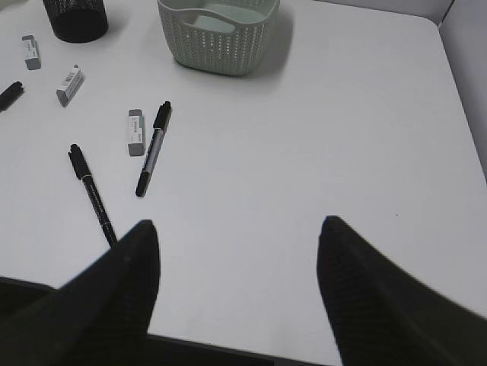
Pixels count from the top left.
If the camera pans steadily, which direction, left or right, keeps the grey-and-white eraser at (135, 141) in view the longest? left
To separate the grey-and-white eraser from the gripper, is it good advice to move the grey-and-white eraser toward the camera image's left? yes
